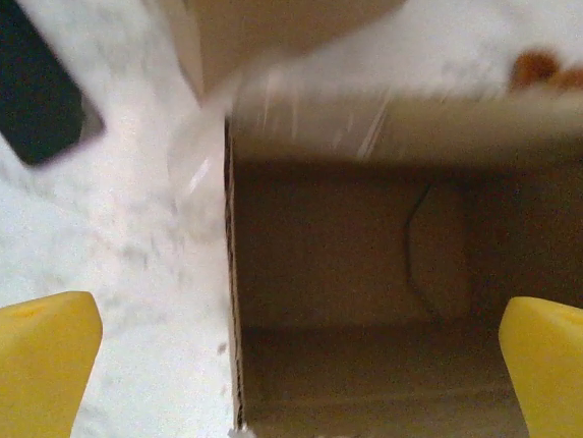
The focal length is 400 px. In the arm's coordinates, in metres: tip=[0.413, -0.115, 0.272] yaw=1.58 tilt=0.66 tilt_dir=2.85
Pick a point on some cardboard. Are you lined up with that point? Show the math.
Cardboard: pixel (233, 4)
Going straight down, the gripper lands at: (235, 257)
Error right in the picture ≈ -0.014 m
Error up in the picture ≈ 0.142 m
Picture right, in the arm's axes = (cos(yaw), sin(yaw)) = (cos(1.58), sin(1.58)) = (-0.009, 1.000)
Picture up, in the arm's axes = (-sin(yaw), cos(yaw)) = (-1.000, -0.009)
Move = error right × picture right + error up × picture up = -0.014 × (-0.009, 1.000) + 0.142 × (-1.000, -0.009) = (-0.142, -0.015) m
New position = tip + move = (0.413, -0.115) + (-0.142, -0.015) = (0.271, -0.130) m
Length of the move = √((-0.142)² + (-0.015)²) = 0.143 m
Lined up (within 0.02 m)? 0.143 ≥ 0.02, so no
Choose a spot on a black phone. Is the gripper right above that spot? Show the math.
Black phone: pixel (23, 89)
Going straight down, the gripper lands at: (235, 257)
Error right in the picture ≈ -0.177 m
Error up in the picture ≈ 0.137 m
Picture right, in the arm's axes = (cos(yaw), sin(yaw)) = (cos(1.58), sin(1.58)) = (-0.009, 1.000)
Picture up, in the arm's axes = (-sin(yaw), cos(yaw)) = (-1.000, -0.009)
Move = error right × picture right + error up × picture up = -0.177 × (-0.009, 1.000) + 0.137 × (-1.000, -0.009) = (-0.135, -0.178) m
New position = tip + move = (0.413, -0.115) + (-0.135, -0.178) = (0.278, -0.293) m
Length of the move = √((-0.135)² + (-0.178)²) = 0.223 m
Lined up (within 0.02 m)? 0.223 ≥ 0.02, so no
